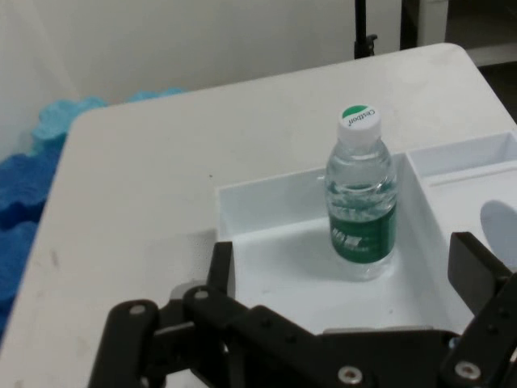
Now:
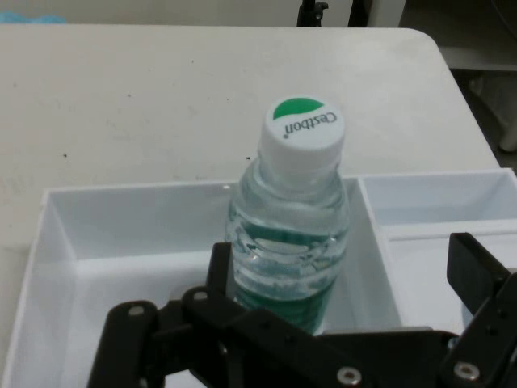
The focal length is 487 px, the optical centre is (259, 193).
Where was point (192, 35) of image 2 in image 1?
[278, 82]
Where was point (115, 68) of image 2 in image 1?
[230, 115]
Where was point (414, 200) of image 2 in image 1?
[449, 162]
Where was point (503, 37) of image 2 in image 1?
out of view
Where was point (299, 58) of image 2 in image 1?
[358, 82]
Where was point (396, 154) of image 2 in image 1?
[440, 137]
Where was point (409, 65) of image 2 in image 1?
[445, 71]
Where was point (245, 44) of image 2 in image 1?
[316, 80]
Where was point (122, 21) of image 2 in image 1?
[214, 80]
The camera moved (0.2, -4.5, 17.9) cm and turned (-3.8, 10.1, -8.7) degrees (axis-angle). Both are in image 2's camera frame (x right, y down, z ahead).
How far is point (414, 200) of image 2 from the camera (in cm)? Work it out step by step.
Same point in image 1: (449, 162)
Lens distortion: small
With the camera's turn undone = (449, 162) rotated by (3.8, -10.1, 8.7) degrees = (361, 153)
Disparity in x = 361 − 414 = -53 px
Pixels from centre = 361 − 259 = 102 px
Depth = (focal length × move right − pixels from centre × move ahead) / disparity = (487 × 0.2 − 102 × 17.9) / (-53) = (97.4 − 1825.8) / (-53) = -1728.4 / (-53) = 32.6 cm
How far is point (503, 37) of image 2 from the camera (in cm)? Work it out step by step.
Same point in image 1: out of view, so can't triangulate
Depth ≈ 120.0 cm
